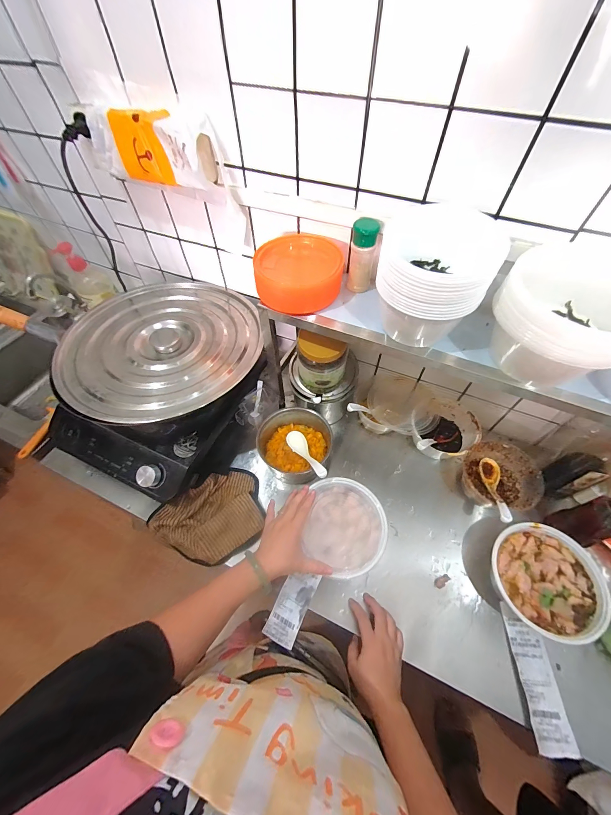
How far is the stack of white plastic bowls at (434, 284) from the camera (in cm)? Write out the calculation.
Edges: (428, 204), (428, 348)
True size ~ 21.6 cm
Apparent size = 348 - 204 = 144 px
Focal length ~ 300 px
Depth = focal length * true size / apparent size = 300 * 21.6 / 144 = 45.0 cm
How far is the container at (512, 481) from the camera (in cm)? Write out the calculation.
Edges: (461, 479), (543, 479)
True size ~ 17.3 cm
Apparent size = 543 - 461 = 82 px
Depth = focal length * true size / apparent size = 300 * 17.3 / 82 = 63.3 cm
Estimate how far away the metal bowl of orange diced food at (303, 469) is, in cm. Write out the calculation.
Edges: (294, 407), (294, 485)
True size ~ 17.4 cm
Apparent size = 485 - 407 = 78 px
Depth = focal length * true size / apparent size = 300 * 17.4 / 78 = 66.9 cm
